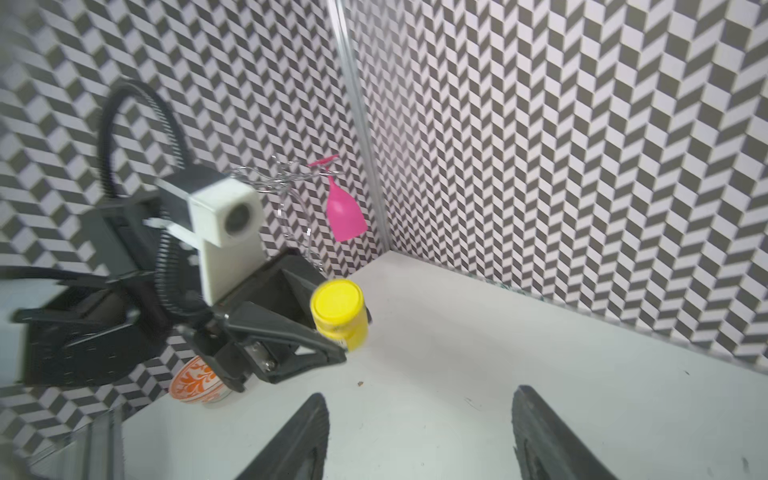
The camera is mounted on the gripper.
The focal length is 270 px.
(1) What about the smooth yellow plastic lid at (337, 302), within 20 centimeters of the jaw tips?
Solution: Yes
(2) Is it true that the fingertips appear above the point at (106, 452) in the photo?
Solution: Yes
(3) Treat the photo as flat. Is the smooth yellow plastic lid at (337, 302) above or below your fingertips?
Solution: Above
